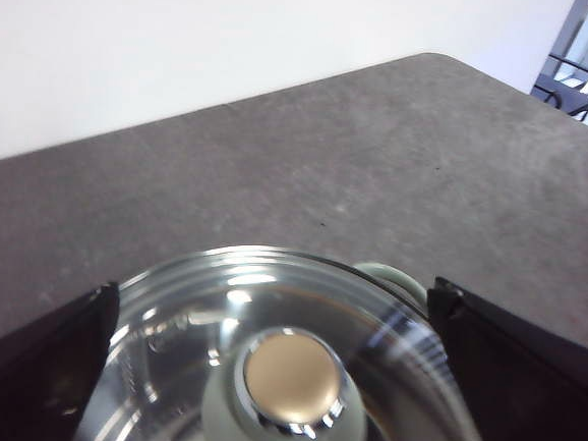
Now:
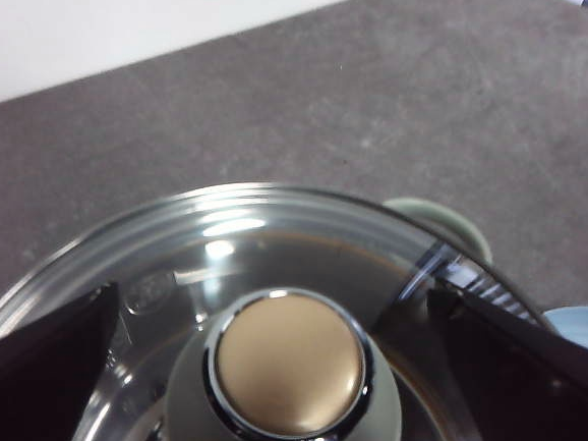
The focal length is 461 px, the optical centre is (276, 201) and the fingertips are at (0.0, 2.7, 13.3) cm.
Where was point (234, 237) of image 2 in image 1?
[239, 289]
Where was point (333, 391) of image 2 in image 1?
[321, 397]
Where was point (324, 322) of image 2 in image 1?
[316, 353]
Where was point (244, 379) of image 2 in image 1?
[263, 385]
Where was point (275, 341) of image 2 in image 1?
[284, 362]
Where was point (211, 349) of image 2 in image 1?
[240, 365]
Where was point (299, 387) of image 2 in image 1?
[299, 393]
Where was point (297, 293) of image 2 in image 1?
[298, 332]
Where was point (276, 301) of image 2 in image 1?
[285, 336]
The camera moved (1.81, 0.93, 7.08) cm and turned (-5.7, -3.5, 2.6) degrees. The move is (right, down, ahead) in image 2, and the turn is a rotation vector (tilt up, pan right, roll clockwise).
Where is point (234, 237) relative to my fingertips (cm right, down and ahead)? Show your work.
In image 1: (239, 289)
Lens distortion: small
Without the rotation = (239, 289) rotated by (5.7, 3.5, -2.6) degrees = (270, 243)
Disparity in x = 270 - 234 = 36 px
Pixels from centre = 270 - 276 = -6 px
Depth = (focal length * move right - pixels from centre * move ahead) / disparity = (461 * 1.81 - (-6) * 7.08) / 36 = (834.41 - (-42.48)) / 36 = 876.89 / 36 = 24.4 cm
Right of the camera = (x - centre x) * depth / focal length = (234 - 276) * 24.4 / 461 = -2.2 cm
Down from the camera = (y - centre y) * depth / focal length = (237 - 201) * 24.4 / 461 = 1.9 cm
From the fingertips = (right, down, depth) - fingertips = (-2.2, 1.9, 24.4) - (0.0, 2.7, 13.3) = (-2.2, -0.8, 11.1) cm
Between the fingers? no
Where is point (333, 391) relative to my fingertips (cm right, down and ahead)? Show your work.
In image 1: (321, 397)
Lens distortion: small
Without the rotation = (321, 397) rotated by (5.7, 3.5, -2.6) degrees = (355, 343)
Disparity in y = 343 - 391 = -48 px
Pixels from centre = 343 - 201 = 142 px
Depth = (focal length * move down - pixels from centre * move ahead) / disparity = (461 * 0.93 - 142 * 7.08) / (-48) = (428.73 - 1005.36) / (-48) = -576.63 / (-48) = 12.0 cm
Right of the camera = (x - centre x) * depth / focal length = (333 - 276) * 12.0 / 461 = 1.5 cm
Down from the camera = (y - centre y) * depth / focal length = (391 - 201) * 12.0 / 461 = 4.9 cm
From the fingertips = (right, down, depth) - fingertips = (1.5, 4.9, 12.0) - (0.0, 2.7, 13.3) = (1.5, 2.2, -1.3) cm
Between the fingers? maybe
